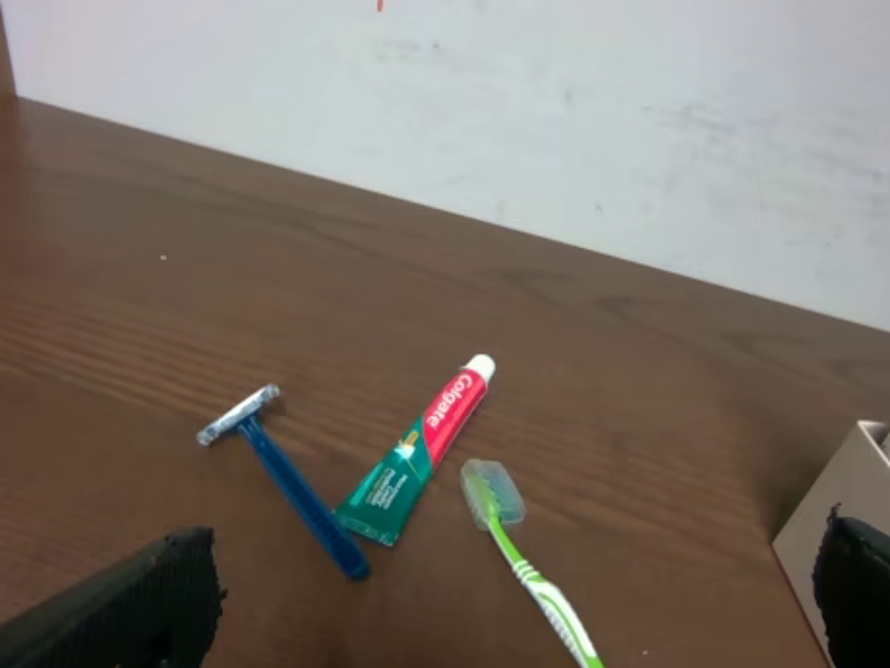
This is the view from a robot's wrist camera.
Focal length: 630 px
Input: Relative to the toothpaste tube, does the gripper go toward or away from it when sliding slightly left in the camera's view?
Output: toward
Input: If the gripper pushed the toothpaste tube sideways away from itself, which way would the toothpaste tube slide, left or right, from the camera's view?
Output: left
